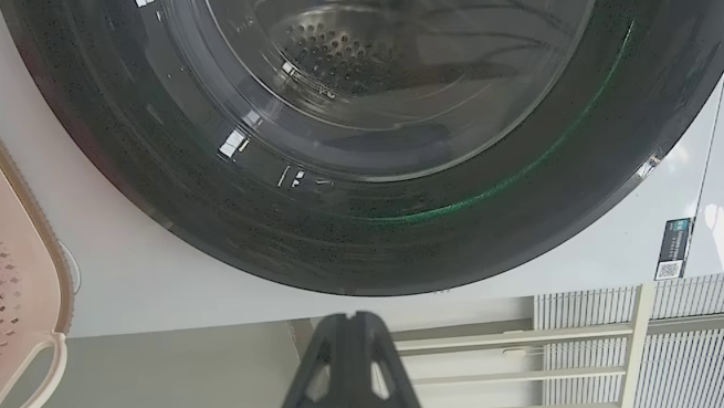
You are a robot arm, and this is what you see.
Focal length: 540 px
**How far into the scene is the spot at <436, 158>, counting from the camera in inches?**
About 16.6 inches.

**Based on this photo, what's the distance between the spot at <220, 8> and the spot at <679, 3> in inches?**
About 12.4 inches.

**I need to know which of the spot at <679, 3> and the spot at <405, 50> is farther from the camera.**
The spot at <405, 50>.

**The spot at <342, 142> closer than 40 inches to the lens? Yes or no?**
Yes.

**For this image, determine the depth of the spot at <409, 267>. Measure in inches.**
About 17.1 inches.

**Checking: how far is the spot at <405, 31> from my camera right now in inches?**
About 16.1 inches.

